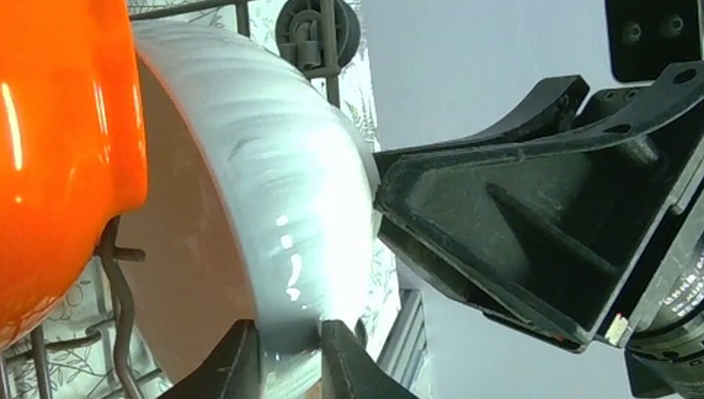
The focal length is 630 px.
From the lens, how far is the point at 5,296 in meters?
0.095

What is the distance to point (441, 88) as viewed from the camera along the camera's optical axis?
2.093 feet

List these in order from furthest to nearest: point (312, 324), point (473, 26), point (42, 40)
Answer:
point (473, 26)
point (312, 324)
point (42, 40)

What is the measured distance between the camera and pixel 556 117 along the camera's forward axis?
0.248m

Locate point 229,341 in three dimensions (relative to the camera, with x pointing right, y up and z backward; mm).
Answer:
(-25, -28, -121)

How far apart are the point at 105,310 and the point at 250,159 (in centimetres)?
13.9

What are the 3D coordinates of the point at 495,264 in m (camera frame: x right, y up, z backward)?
(0.043, -0.020, -0.193)

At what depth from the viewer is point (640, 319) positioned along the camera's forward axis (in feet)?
0.675

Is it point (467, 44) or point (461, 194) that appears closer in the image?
point (461, 194)

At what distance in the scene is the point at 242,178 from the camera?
129 millimetres

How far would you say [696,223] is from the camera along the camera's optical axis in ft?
0.695

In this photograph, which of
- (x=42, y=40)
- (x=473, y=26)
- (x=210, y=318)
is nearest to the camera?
(x=42, y=40)

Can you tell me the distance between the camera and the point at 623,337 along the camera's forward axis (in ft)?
0.662

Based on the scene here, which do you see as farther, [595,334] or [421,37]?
[421,37]

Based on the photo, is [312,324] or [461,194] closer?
[312,324]

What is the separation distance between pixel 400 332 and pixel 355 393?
58.3 centimetres

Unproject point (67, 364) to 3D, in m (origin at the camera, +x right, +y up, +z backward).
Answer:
(-0.104, -0.060, -0.216)

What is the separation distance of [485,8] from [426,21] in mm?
54

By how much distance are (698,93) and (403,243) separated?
0.340 ft

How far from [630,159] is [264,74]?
12.5 cm

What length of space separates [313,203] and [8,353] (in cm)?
12.6

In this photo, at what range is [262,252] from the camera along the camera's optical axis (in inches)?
5.16

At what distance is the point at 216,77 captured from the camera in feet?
0.449
